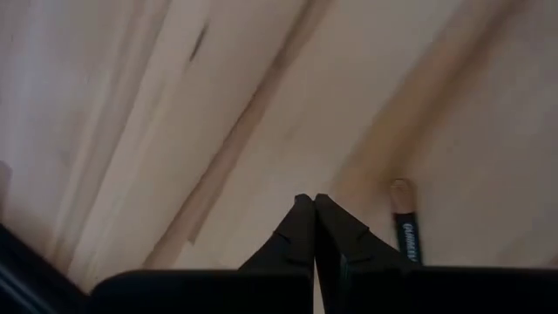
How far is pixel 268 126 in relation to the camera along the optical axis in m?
0.14

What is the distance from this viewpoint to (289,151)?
0.14 m

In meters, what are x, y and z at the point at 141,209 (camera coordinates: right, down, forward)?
(-0.086, 0.031, 0.174)

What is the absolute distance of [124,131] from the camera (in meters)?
0.16

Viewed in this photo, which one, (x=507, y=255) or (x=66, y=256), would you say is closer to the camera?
(x=507, y=255)

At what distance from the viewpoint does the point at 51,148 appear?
18.5 centimetres

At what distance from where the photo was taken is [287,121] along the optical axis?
0.443ft

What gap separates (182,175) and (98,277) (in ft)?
0.38

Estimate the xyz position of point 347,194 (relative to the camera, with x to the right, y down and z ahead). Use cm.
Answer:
(3.2, 1.7, 13.5)

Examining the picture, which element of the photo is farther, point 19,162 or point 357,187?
point 19,162

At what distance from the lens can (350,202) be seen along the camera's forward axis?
0.14 metres

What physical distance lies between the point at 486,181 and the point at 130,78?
0.595 feet

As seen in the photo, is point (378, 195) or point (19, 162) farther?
point (19, 162)

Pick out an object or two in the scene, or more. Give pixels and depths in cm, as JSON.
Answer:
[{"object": "single dark battery", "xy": [407, 233], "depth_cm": 13.0}]

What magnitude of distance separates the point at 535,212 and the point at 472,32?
77 millimetres

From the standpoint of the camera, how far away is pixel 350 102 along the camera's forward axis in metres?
0.12

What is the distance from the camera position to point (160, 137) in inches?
6.22
